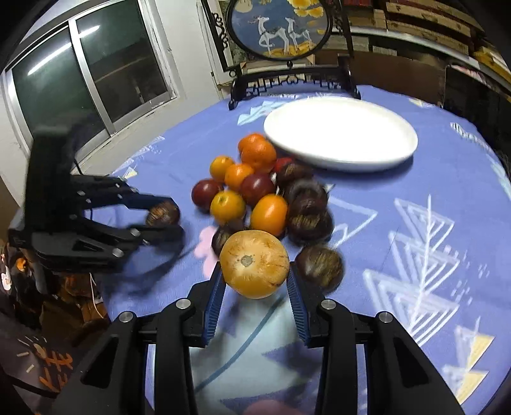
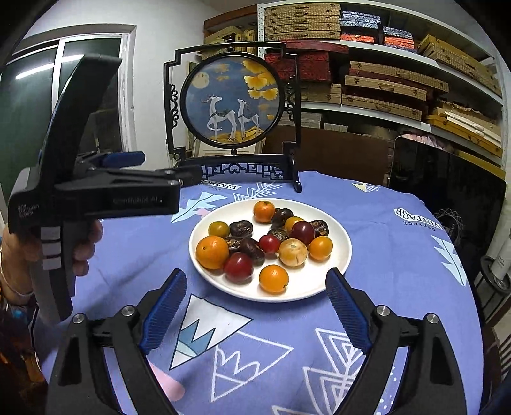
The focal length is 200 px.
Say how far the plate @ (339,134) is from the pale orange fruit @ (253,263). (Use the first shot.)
approximately 28.5 cm
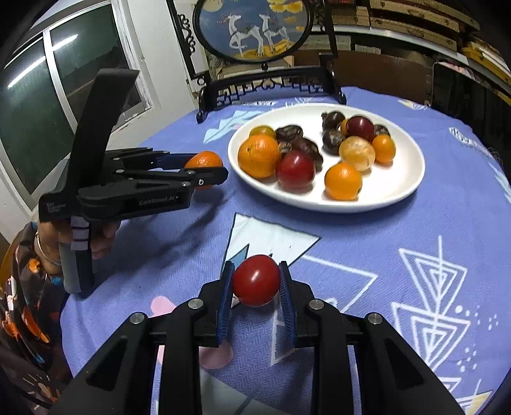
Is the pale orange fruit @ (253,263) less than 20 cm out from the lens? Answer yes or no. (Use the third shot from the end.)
yes
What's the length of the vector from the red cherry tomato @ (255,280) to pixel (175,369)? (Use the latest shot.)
approximately 6.5 cm
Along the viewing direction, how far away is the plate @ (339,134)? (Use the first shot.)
approximately 28.7 cm
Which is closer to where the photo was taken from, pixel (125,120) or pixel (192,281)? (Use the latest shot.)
pixel (192,281)
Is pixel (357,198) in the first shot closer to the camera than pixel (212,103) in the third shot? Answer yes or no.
yes
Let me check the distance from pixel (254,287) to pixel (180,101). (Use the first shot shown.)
approximately 151.9 cm
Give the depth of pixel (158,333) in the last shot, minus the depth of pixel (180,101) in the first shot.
-112.7 cm
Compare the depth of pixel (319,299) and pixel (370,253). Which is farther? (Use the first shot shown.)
pixel (370,253)
